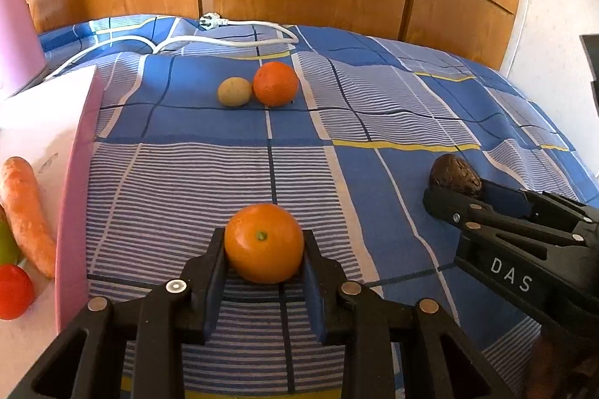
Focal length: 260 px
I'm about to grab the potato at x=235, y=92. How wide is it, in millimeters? 29 mm or so.
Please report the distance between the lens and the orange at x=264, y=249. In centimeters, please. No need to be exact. I'd estimate 9 cm.
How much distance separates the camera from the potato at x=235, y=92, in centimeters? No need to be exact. Its depth is about 20 cm.
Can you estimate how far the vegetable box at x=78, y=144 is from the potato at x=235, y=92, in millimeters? approx 124 mm
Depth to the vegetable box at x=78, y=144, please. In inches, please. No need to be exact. Around 5 in.
